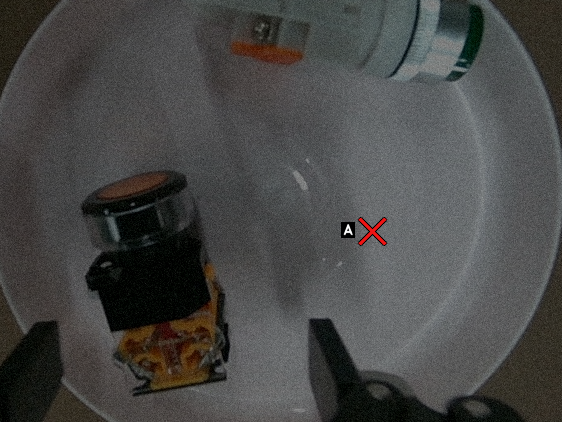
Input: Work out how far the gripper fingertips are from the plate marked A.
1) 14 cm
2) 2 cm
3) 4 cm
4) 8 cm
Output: 4) 8 cm
